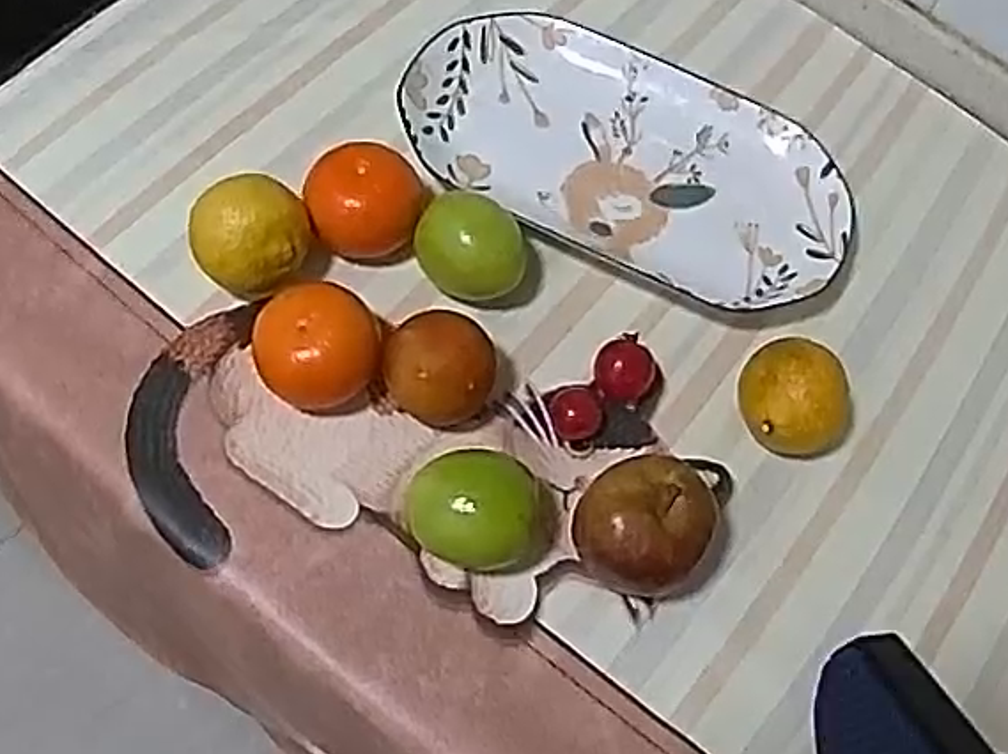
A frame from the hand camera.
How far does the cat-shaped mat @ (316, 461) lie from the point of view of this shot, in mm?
535 millimetres
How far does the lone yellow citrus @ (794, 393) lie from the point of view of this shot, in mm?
502 millimetres
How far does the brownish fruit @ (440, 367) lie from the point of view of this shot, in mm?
510 millimetres
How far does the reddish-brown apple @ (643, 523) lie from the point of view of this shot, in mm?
465 millimetres
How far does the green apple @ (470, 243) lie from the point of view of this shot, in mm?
547 millimetres
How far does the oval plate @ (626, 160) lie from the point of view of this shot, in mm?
625 millimetres
